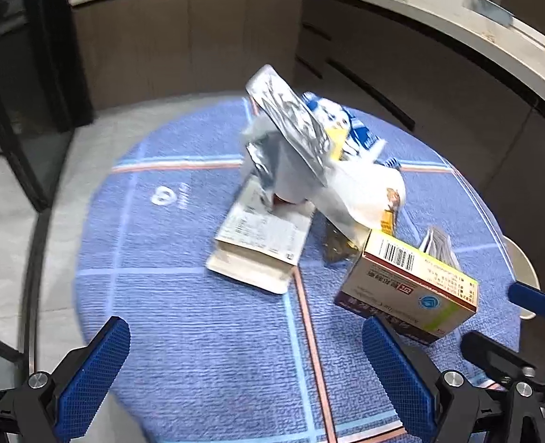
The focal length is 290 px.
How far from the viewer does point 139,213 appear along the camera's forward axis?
0.952 ft

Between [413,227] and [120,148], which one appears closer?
[413,227]

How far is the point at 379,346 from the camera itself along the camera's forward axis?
97 mm

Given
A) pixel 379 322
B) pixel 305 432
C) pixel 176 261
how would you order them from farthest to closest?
pixel 176 261
pixel 305 432
pixel 379 322

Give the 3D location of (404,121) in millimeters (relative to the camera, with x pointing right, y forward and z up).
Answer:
(481, 937, 369)

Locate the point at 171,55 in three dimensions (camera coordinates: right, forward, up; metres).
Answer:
(-0.540, 1.354, 0.940)

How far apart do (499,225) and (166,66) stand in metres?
1.694

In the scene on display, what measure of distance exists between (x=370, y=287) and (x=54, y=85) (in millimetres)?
1673

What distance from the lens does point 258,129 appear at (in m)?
0.279

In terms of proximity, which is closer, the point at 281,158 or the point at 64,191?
the point at 281,158

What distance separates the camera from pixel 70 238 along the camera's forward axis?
0.922 m

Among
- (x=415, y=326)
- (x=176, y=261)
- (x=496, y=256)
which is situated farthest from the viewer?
(x=496, y=256)

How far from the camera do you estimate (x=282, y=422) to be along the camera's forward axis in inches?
6.90

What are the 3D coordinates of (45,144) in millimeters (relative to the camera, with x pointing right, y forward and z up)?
(-1035, 1006, 381)

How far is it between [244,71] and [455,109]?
1.269 m

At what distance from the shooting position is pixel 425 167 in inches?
16.32

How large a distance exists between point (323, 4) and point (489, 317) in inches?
59.59

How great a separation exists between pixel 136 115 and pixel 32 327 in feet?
4.161

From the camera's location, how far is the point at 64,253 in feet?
2.881

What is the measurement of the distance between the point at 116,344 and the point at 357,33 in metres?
1.338

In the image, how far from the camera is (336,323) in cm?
23.7

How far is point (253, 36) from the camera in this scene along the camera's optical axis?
4.679 feet

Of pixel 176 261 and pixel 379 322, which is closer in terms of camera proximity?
pixel 379 322
